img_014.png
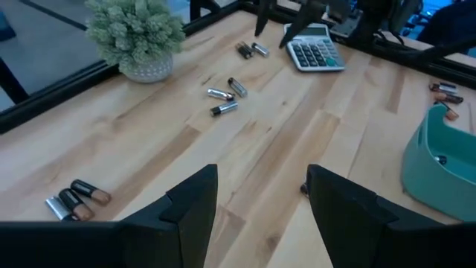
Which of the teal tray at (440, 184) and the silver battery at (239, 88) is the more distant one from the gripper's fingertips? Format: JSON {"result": "silver battery"}
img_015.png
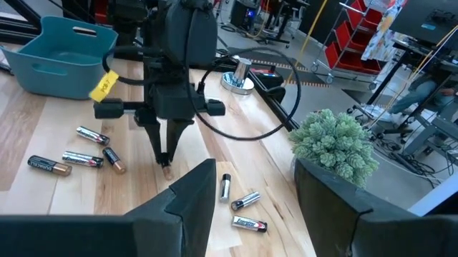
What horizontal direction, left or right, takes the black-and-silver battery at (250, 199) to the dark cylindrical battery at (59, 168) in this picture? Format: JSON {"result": "left"}
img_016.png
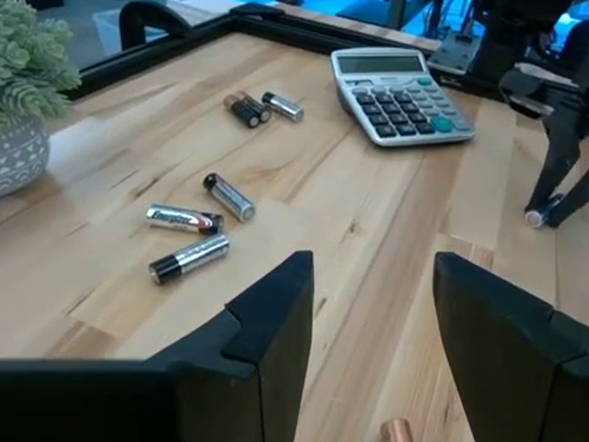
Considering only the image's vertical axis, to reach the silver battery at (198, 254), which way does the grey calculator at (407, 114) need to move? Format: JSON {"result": "down"}
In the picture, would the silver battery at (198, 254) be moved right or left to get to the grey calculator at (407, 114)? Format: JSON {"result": "right"}
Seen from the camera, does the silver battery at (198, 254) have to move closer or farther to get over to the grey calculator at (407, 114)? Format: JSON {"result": "farther"}
